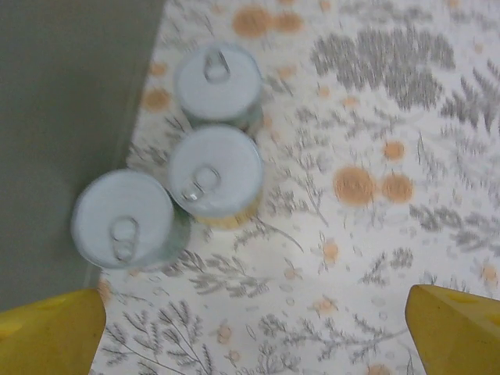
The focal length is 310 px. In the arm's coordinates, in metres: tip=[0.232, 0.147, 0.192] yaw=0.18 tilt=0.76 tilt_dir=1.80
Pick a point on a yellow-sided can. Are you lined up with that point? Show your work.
Yellow-sided can: at (215, 173)
Spot straight below the gripper: (264, 293)
Gap right in the image ≈ -0.034 m
Gap up in the image ≈ 0.088 m
Image right, in the arm's axes = (cos(yaw), sin(yaw)) = (cos(0.18), sin(0.18)) = (0.984, 0.179)
Image up, in the arm's axes = (-sin(yaw), cos(yaw)) = (-0.179, 0.984)
Move = gap right * image right + gap up * image up = -0.034 * (0.984, 0.179) + 0.088 * (-0.179, 0.984) = (-0.049, 0.081) m
Goal = tip + move = (0.232, 0.147) + (-0.049, 0.081) = (0.183, 0.228) m
Length of the move = sqrt((-0.049)^2 + 0.081^2) = 0.095 m
Lined up (within 0.02 m)? 0.095 >= 0.02, so no
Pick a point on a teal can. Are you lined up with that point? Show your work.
Teal can: at (122, 219)
Spot straight below the gripper: (264, 293)
Gap right in the image ≈ -0.102 m
Gap up in the image ≈ 0.053 m
Image right, in the arm's axes = (cos(yaw), sin(yaw)) = (cos(0.18), sin(0.18)) = (0.984, 0.179)
Image up, in the arm's axes = (-sin(yaw), cos(yaw)) = (-0.179, 0.984)
Move = gap right * image right + gap up * image up = -0.102 * (0.984, 0.179) + 0.053 * (-0.179, 0.984) = (-0.110, 0.034) m
Goal = tip + move = (0.232, 0.147) + (-0.110, 0.034) = (0.122, 0.181) m
Length of the move = sqrt((-0.110)^2 + 0.034^2) = 0.115 m
Lined up (within 0.02 m)? 0.115 >= 0.02, so no
